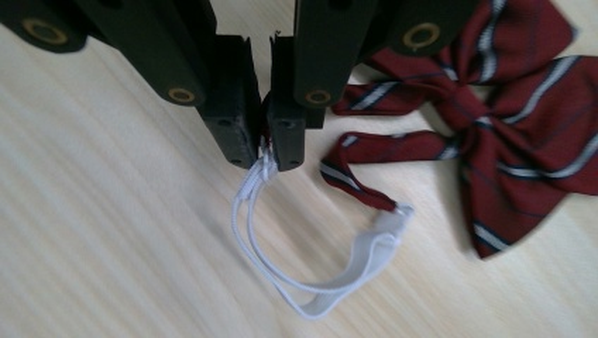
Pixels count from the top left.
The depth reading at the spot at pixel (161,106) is 14.1 cm.
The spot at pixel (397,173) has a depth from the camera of 14.5 cm.
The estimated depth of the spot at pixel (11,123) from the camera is 13.8 cm.
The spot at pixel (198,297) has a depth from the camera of 14.0 cm.
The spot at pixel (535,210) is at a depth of 13.9 cm.
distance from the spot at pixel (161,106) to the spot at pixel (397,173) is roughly 11.4 cm
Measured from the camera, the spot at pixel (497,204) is 13.4 cm away.
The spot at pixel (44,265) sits 13.8 cm from the camera.
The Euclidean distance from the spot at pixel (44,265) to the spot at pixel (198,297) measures 7.1 cm.
